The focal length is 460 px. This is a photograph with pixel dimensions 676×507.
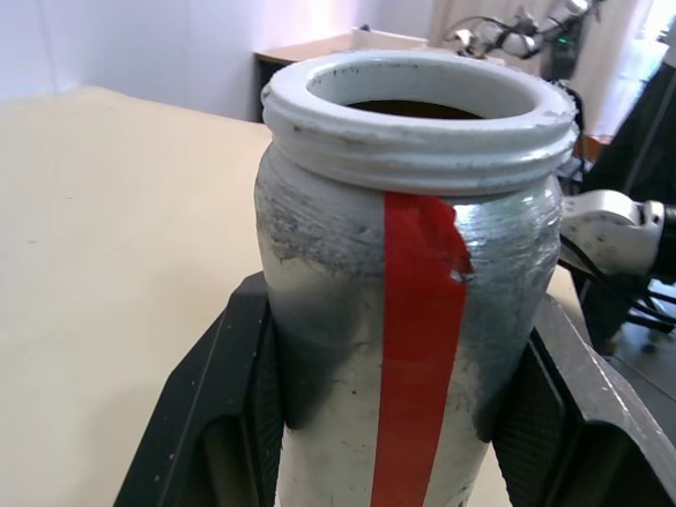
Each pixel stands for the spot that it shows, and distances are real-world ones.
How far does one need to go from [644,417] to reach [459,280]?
0.101 ft

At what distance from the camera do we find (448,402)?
6.5cm

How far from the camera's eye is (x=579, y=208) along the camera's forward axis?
0.34 meters

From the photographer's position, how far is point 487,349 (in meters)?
0.06

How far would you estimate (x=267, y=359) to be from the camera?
0.224 feet

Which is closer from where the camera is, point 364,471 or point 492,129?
point 492,129

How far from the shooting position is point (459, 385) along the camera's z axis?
0.06 meters

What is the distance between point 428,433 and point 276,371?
2.5 centimetres

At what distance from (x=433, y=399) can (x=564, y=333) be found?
0.02 metres

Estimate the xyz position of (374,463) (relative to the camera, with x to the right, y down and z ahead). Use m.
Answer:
(0.006, 0.034, 0.073)

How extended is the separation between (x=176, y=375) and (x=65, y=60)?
81.1 centimetres

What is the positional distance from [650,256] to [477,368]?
0.35 m

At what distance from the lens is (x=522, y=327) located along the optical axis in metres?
0.06

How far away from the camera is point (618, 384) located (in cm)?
6.1

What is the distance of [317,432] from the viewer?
74 millimetres

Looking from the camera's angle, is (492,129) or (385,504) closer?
(492,129)

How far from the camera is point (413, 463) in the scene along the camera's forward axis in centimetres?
7.2

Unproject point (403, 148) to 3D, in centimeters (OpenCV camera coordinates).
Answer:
(0.8, -1.2, 5.2)

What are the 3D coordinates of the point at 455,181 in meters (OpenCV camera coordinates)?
(0.014, -0.008, 0.053)

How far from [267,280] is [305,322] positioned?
0.01 metres
